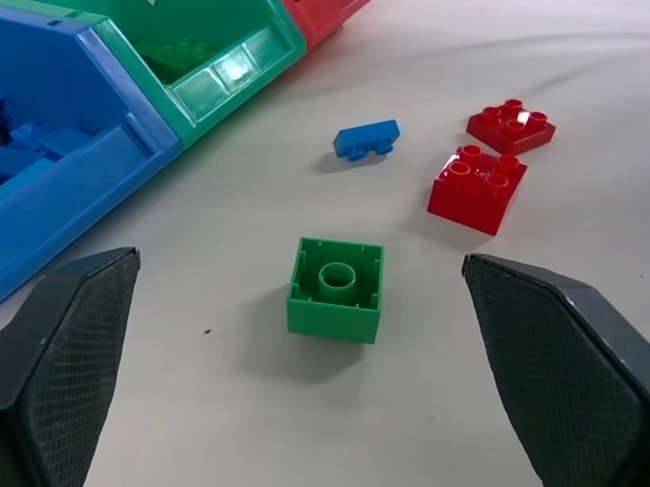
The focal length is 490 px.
> From this vantage point, how far off is the green block seen at 335,291? Tell me briefly.
About 17.1 cm.
> Give me the width of the red block seen at 473,189, please. Tell me briefly.
3.2 cm
